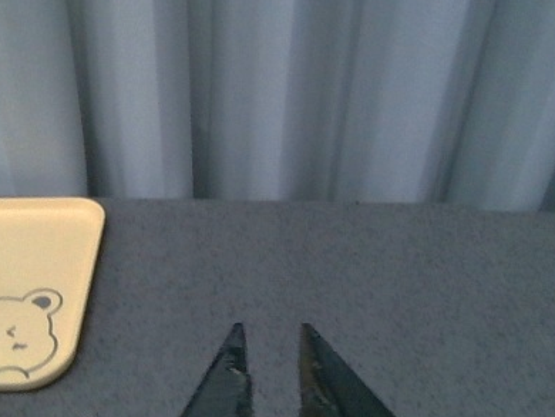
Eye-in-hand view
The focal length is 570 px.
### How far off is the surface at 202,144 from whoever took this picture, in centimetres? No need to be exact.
~60 centimetres

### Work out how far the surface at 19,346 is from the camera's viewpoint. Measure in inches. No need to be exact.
~16 inches

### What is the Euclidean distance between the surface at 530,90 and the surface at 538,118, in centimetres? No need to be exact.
~3 centimetres

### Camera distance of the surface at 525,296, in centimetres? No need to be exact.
~51 centimetres

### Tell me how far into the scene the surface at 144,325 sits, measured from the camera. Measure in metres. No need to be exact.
~0.44 metres

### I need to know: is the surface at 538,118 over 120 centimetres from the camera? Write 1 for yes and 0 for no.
0

